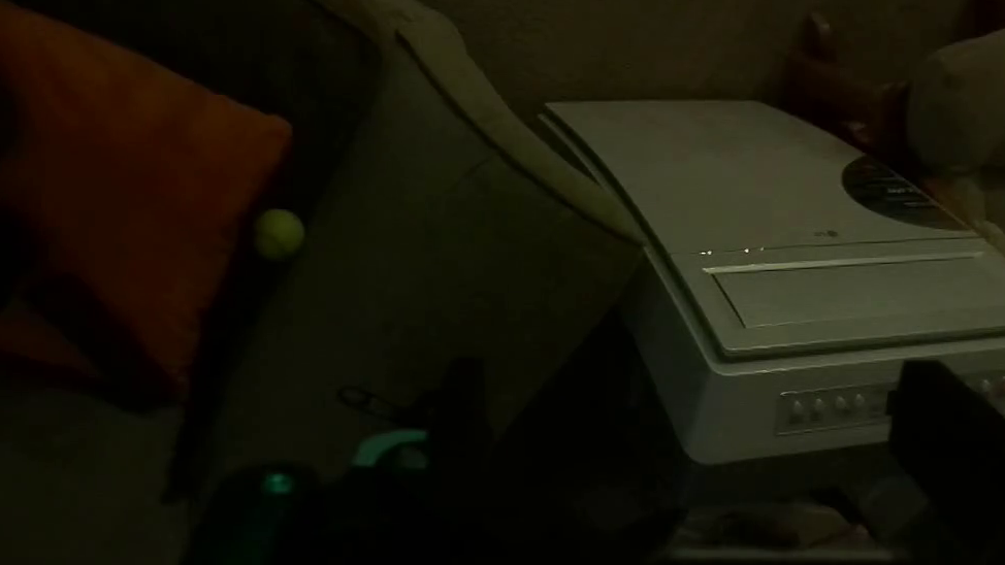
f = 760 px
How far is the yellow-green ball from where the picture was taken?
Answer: 89.9 centimetres
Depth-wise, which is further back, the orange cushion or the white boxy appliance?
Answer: The white boxy appliance
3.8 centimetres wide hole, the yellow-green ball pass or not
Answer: Nope
